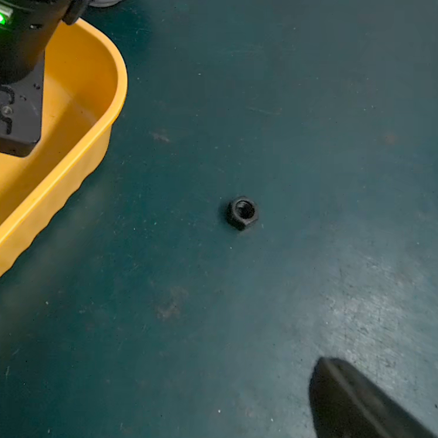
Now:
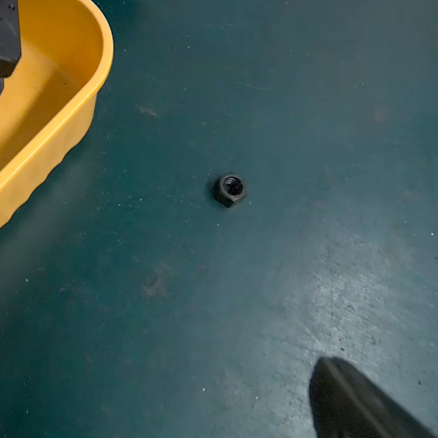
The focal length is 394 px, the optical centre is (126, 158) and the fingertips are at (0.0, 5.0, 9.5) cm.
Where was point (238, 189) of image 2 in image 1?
[250, 213]
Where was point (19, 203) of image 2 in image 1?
[39, 228]
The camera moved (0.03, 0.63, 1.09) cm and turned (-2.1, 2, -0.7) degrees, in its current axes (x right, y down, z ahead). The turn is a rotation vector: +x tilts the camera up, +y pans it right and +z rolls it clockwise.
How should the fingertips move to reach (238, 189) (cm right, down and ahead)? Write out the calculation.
In image 1: (250, 213)
Lens distortion: small, but non-square pixels can throw off triangulation
Depth by eye: about 24.8 cm
Right of the camera = (x - centre x) * depth / focal length = (238 - 126) * 24.8 / 394 = 7.0 cm
Down from the camera = (y - centre y) * depth / focal length = (189 - 158) * 24.8 / 394 = 2.0 cm
Offset = (right, down, depth) - fingertips = (7.0, 2.0, 24.8) - (0.0, 5.0, 9.5) = (7.0, -3.0, 15.3) cm
Between the fingers? no
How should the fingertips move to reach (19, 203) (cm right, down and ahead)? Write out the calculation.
In image 1: (39, 228)
Lens distortion: small, but non-square pixels can throw off triangulation
Depth by eye: about 22.0 cm
Right of the camera = (x - centre x) * depth / focal length = (19 - 126) * 22.0 / 394 = -6.0 cm
Down from the camera = (y - centre y) * depth / focal length = (203 - 158) * 22.0 / 394 = 2.5 cm
Offset = (right, down, depth) - fingertips = (-6.0, 2.5, 22.0) - (0.0, 5.0, 9.5) = (-6.0, -2.5, 12.5) cm
Between the fingers? no
